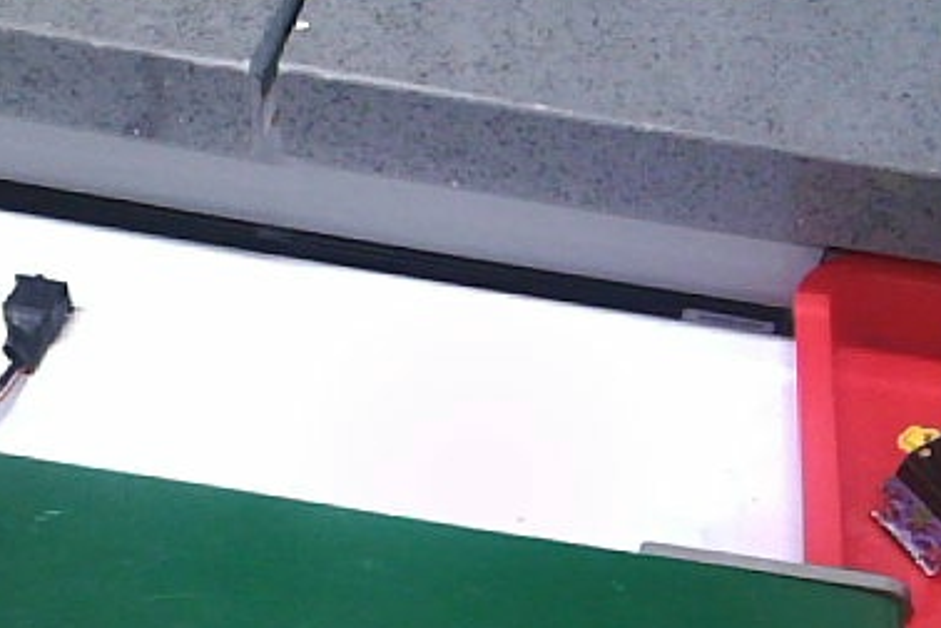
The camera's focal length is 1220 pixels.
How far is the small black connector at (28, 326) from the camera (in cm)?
49.1
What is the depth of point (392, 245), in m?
0.522
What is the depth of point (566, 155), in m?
0.452
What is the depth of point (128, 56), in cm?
44.5
